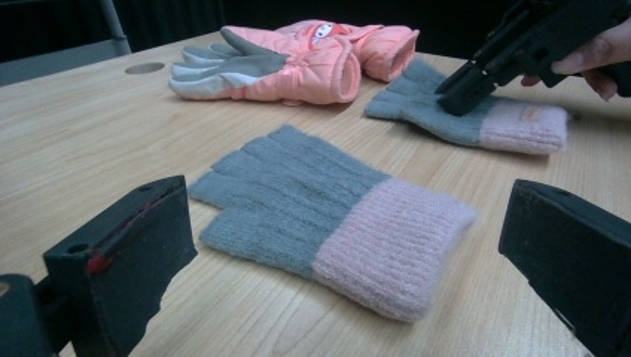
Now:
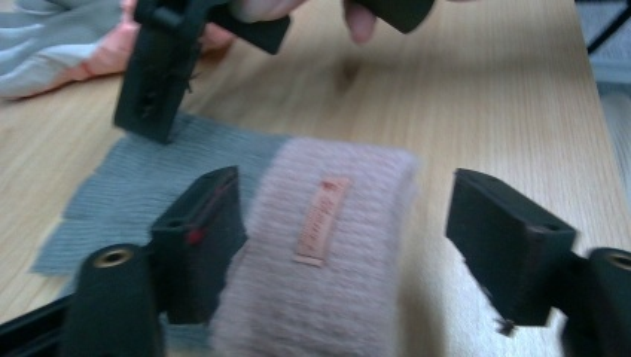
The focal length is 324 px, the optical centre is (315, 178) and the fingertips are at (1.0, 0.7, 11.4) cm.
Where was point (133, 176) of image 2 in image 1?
[266, 161]
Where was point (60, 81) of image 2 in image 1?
[222, 95]
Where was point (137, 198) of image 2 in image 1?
[267, 174]
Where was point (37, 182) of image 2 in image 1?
[189, 148]
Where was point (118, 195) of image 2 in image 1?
[253, 168]
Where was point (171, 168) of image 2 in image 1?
[294, 164]
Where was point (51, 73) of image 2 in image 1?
[220, 88]
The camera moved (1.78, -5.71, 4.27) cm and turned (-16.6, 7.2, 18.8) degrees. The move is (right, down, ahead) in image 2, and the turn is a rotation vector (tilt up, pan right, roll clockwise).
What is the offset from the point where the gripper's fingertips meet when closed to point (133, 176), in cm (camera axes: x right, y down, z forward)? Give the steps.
In image 1: (266, 161)
Lens distortion: small
With the camera's turn undone = (266, 161) rotated by (16.6, -7.2, -18.8) degrees = (201, 88)
Parallax in y = 88 - 176 = -88 px
Pixels from centre = 88 - 178 = -90 px
Depth = (focal length * move down - pixels from centre * move ahead) / parallax = (324 * (-5.71) - (-90) * 4.27) / (-88) = (-1850.04 - (-384.3)) / (-88) = -1465.74 / (-88) = 16.7 cm
Right of the camera = (x - centre x) * depth / focal length = (133 - 315) * 16.7 / 324 = -9.4 cm
Down from the camera = (y - centre y) * depth / focal length = (176 - 178) * 16.7 / 324 = -0.1 cm
From the fingertips = (right, down, depth) - fingertips = (-9.4, -0.1, 16.7) - (1.0, 0.7, 11.4) = (-10.4, -0.8, 5.3) cm
Is that point where the fingertips would close? no
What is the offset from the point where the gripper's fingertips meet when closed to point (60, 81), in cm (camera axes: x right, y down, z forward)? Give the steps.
In image 1: (222, 95)
Lens distortion: small
With the camera's turn undone = (222, 95) rotated by (16.6, -7.2, -18.8) degrees = (120, 28)
Parallax in x = 120 - 60 = 60 px
Pixels from centre = 120 - 315 = -195 px
Depth = (focal length * move right - pixels from centre * move ahead) / parallax = (324 * 1.78 - (-195) * 4.27) / 60 = (576.72 - (-832.65)) / 60 = 1409.37 / 60 = 23.5 cm
Right of the camera ~ -18.7 cm
Down from the camera ~ -7.2 cm
From the fingertips = (right, down, depth) - fingertips = (-18.7, -7.2, 23.5) - (1.0, 0.7, 11.4) = (-19.7, -7.9, 12.1) cm
Is that point where the fingertips would close? no
